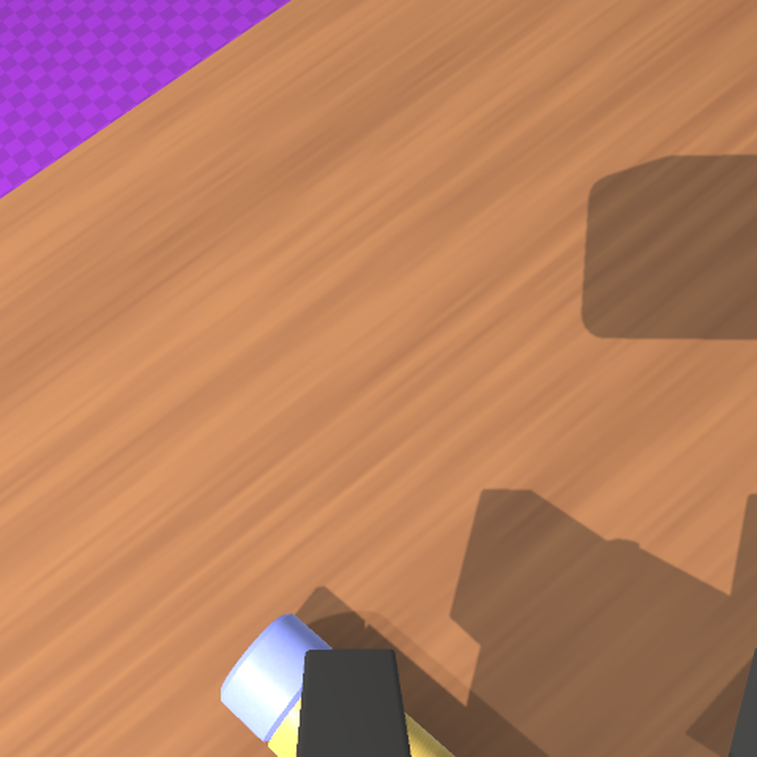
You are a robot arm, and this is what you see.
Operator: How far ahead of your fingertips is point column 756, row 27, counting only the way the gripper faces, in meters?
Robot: 0.132 meters
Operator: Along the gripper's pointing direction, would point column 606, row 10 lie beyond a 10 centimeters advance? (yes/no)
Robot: Yes
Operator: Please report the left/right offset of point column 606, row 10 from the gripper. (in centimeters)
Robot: 4.5 centimeters to the right
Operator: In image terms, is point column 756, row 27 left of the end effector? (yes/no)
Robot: No
